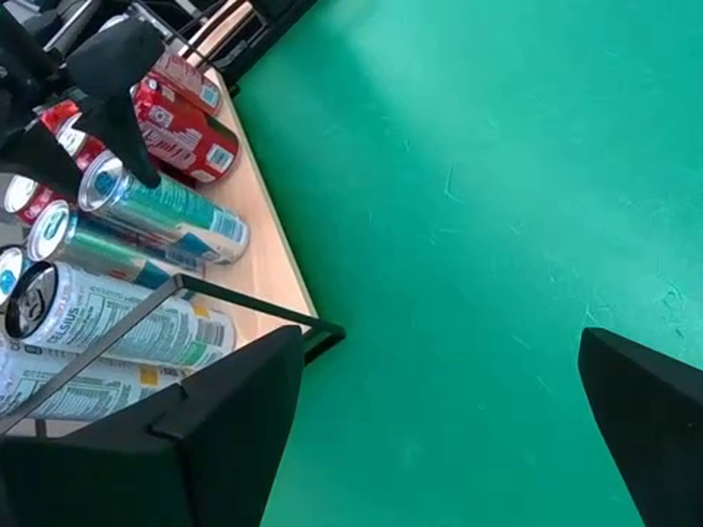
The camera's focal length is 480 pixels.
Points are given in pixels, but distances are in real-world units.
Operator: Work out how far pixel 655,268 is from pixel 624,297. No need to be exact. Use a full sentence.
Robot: In the real scene, pixel 655,268 and pixel 624,297 are separated by 3 centimetres, point to point.
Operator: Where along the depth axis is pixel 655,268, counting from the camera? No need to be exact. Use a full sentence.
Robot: Looking through the camera, pixel 655,268 is about 30 centimetres away.
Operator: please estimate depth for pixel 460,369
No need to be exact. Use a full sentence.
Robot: The range from the camera to pixel 460,369 is 35 centimetres.
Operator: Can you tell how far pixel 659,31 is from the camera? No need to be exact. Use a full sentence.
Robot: The camera sees pixel 659,31 at a depth of 36 centimetres.
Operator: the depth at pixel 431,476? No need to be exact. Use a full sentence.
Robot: Relative to the camera, pixel 431,476 sits at a depth of 34 centimetres.
